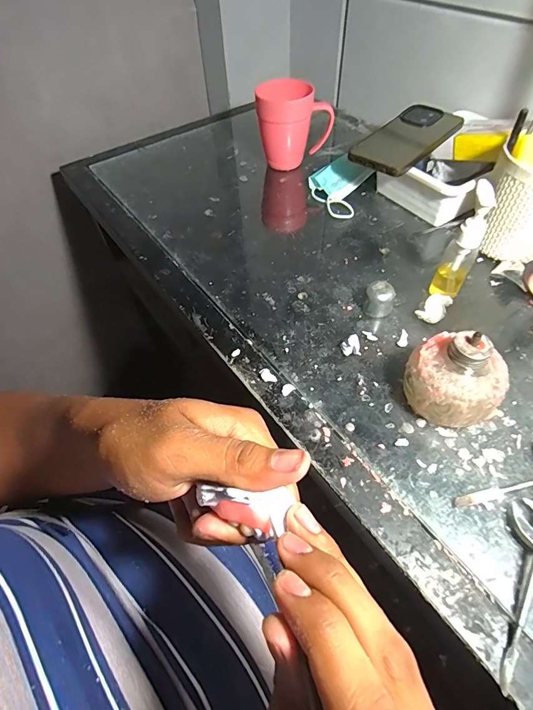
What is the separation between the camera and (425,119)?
499 mm

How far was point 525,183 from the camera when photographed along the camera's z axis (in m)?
0.362

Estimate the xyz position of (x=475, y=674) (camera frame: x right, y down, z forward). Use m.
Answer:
(0.172, 0.262, 0.307)

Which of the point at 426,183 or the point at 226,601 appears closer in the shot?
the point at 226,601

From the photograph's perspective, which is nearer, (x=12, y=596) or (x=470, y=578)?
(x=12, y=596)

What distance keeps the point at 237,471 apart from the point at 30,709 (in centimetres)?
14.2

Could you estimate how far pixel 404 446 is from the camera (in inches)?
12.32

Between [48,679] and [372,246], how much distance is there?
18.62 inches

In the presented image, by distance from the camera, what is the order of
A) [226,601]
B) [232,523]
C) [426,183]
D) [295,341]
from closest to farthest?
[232,523] → [226,601] → [295,341] → [426,183]

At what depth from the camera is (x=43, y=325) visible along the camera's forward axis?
81.2 centimetres

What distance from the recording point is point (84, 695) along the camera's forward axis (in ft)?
0.615

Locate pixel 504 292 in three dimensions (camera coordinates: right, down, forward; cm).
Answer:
(26.0, -6.8, 41.0)

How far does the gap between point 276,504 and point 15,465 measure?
0.753 feet

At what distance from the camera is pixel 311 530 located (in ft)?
0.559

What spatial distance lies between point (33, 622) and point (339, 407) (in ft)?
0.832

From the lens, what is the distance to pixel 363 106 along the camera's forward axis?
684mm

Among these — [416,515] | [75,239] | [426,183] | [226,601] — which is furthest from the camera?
[75,239]

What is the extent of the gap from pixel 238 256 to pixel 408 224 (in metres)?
0.226

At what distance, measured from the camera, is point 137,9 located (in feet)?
2.026

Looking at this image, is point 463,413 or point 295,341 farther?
point 295,341

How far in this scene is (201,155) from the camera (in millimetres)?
612

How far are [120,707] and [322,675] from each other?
0.151 m

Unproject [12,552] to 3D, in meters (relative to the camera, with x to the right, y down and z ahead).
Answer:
(-0.151, 0.117, 0.222)
